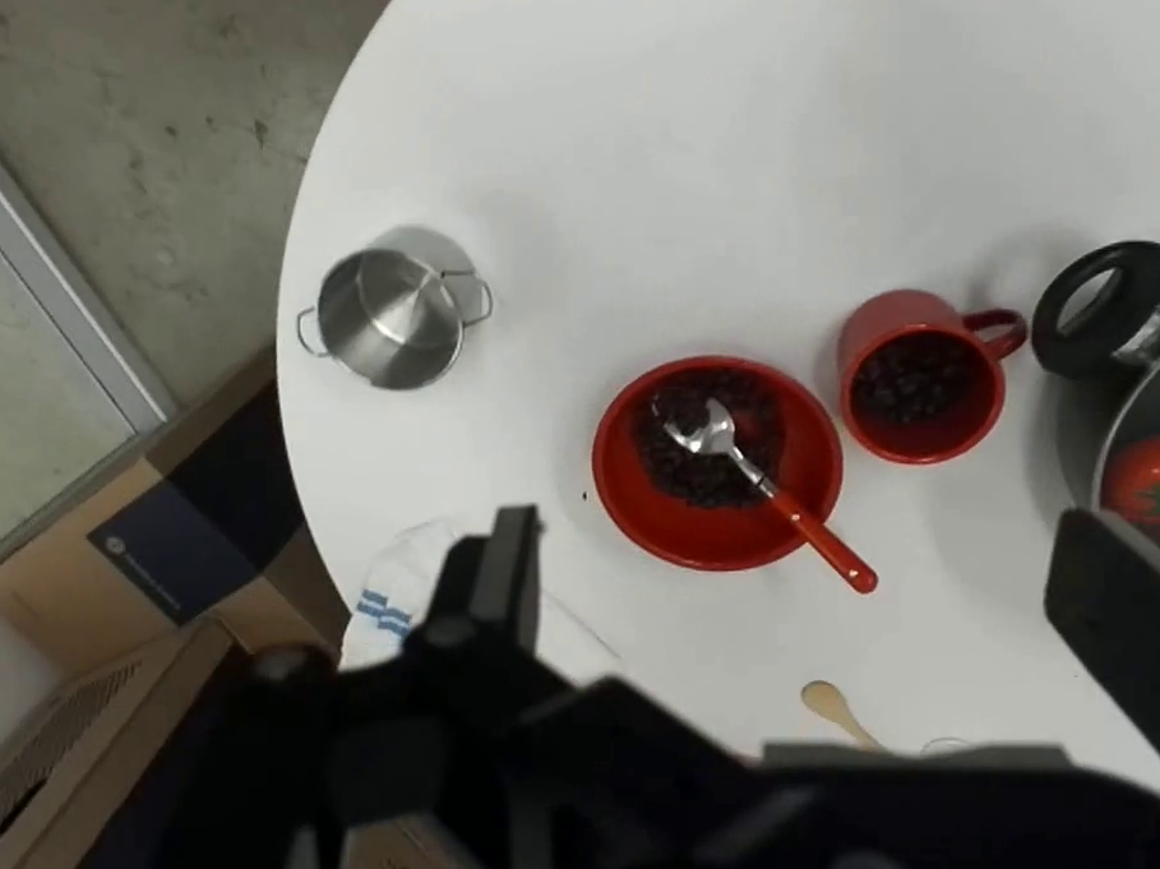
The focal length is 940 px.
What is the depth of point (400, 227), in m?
0.623
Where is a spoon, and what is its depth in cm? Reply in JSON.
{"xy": [707, 440], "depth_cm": 64.9}
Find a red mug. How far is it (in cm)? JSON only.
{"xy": [905, 313], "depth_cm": 54.2}
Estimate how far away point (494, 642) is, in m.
0.114
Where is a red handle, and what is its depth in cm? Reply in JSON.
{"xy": [832, 549], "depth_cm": 60.3}
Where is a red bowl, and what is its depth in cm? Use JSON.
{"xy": [707, 540], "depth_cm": 66.3}
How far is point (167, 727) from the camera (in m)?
0.887
